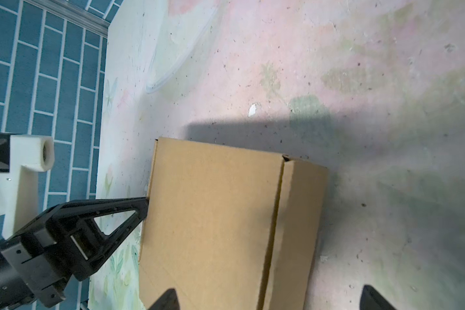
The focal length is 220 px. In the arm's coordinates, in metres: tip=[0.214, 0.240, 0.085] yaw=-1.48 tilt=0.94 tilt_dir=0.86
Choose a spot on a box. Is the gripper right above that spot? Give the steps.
Box: at (231, 224)
Going straight down, the gripper lands at: (340, 265)
Offset right in the picture ≈ -0.049 m
Offset up in the picture ≈ 0.026 m
Picture right, in the arm's axes = (cos(yaw), sin(yaw)) = (cos(-1.48), sin(-1.48)) = (0.091, -0.996)
Picture up, in the arm's axes = (-sin(yaw), cos(yaw)) = (0.996, 0.091)
Move = offset right × picture right + offset up × picture up = -0.049 × (0.091, -0.996) + 0.026 × (0.996, 0.091) = (0.021, 0.051) m
New position = tip + move = (0.214, 0.240) + (0.021, 0.051) = (0.235, 0.291) m
Distance to move = √(0.021² + 0.051²) = 0.055 m
Lined up (within 0.02 m)? 0.055 ≥ 0.02, so no
